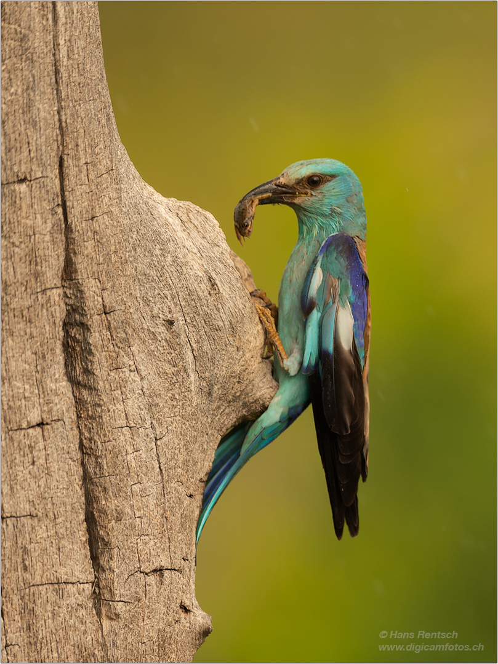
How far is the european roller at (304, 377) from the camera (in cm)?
796.0
